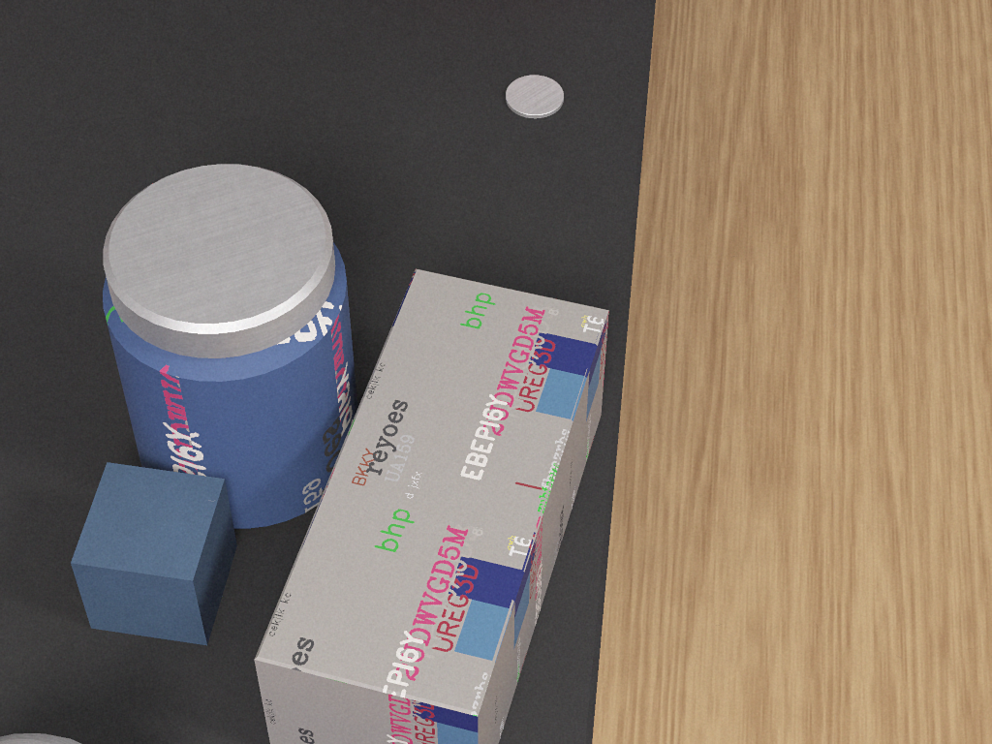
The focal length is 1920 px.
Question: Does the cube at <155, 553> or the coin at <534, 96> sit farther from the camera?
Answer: The coin

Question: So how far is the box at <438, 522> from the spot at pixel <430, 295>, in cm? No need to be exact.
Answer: Around 9 centimeters

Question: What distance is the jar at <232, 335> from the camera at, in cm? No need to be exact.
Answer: Around 54 centimeters

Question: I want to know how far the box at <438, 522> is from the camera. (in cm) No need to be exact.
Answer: Around 55 centimeters

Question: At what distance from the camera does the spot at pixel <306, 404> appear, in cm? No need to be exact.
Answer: Around 58 centimeters

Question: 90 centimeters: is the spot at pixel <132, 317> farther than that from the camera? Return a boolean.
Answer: False

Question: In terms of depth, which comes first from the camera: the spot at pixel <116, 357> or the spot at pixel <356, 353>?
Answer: The spot at pixel <116, 357>

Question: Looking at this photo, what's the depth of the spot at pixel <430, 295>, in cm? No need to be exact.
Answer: Around 61 centimeters

